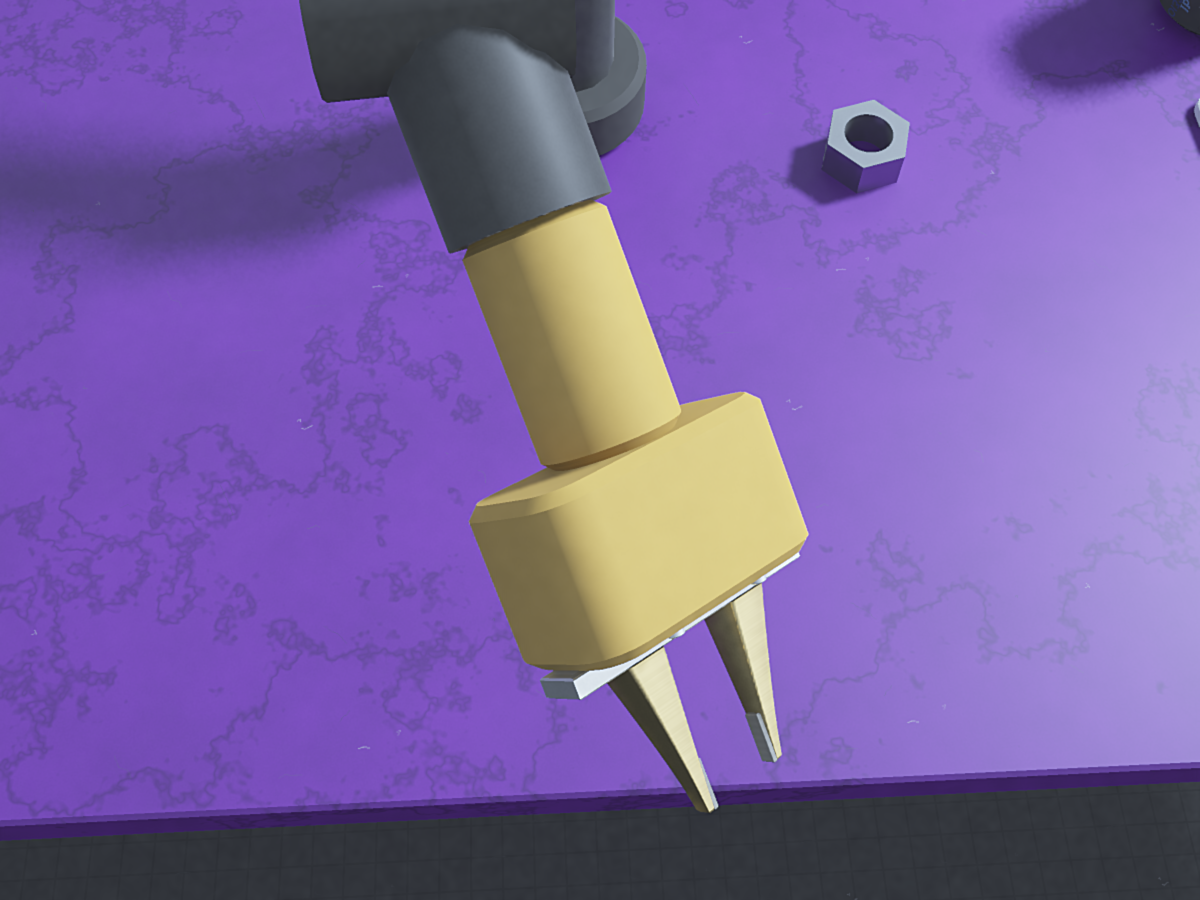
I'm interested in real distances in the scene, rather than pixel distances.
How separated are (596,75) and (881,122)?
14.6cm

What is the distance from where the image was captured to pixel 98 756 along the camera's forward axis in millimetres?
547

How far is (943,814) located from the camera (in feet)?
4.181

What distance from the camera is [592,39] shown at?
0.637 m

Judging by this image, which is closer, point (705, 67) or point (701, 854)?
point (705, 67)

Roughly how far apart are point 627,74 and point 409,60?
347 mm

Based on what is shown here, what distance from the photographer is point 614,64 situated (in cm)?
67.3

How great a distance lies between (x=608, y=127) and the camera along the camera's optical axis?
67.1cm

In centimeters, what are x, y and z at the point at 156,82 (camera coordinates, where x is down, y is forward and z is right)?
(-19.3, 71.0, -23.3)

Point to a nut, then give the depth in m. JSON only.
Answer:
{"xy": [870, 130], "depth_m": 0.689}

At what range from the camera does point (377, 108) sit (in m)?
0.704

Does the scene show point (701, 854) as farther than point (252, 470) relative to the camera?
Yes

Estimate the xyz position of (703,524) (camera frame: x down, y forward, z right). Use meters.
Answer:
(0.020, 0.358, 0.027)

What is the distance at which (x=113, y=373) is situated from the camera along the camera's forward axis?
62.9 centimetres

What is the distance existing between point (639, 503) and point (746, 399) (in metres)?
0.052

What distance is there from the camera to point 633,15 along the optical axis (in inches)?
28.96

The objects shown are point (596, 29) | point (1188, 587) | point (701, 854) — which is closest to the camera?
point (1188, 587)

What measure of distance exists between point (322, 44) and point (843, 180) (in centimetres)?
39.9
